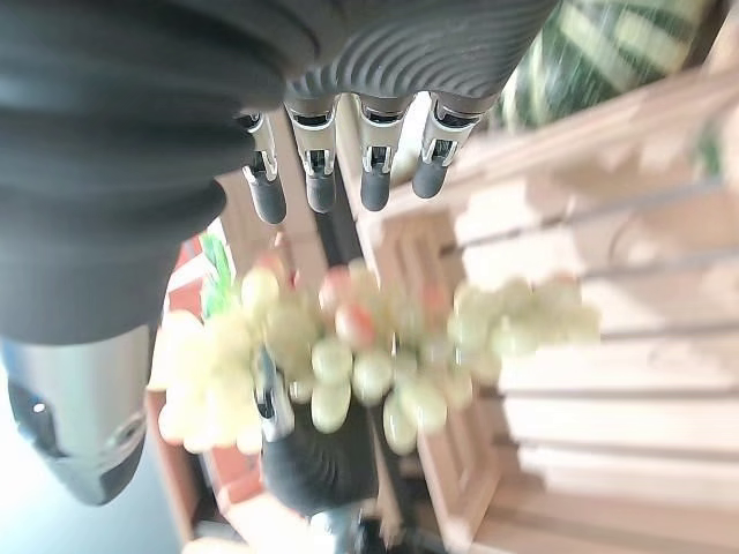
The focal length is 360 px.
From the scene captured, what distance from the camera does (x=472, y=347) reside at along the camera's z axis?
0.590 feet

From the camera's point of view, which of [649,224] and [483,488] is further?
[483,488]

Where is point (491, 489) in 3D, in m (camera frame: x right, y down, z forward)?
(0.199, 0.285, 0.532)

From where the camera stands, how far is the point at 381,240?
17.92 inches

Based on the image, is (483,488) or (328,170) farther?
(483,488)

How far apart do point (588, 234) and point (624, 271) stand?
5.6 cm

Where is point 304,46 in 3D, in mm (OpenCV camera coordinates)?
(-8, -41, 62)

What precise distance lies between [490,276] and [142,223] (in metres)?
0.505

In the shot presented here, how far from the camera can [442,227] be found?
1.773 feet

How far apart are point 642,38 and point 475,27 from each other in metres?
0.338

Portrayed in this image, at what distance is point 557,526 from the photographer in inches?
17.93

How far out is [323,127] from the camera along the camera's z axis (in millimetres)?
146

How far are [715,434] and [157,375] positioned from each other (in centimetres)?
54.8

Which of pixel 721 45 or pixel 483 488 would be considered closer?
pixel 721 45

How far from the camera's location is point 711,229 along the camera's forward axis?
14.46 inches

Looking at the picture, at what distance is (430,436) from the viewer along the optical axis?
1.555 feet

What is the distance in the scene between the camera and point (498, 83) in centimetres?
9.7

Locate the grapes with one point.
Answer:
[360, 361]
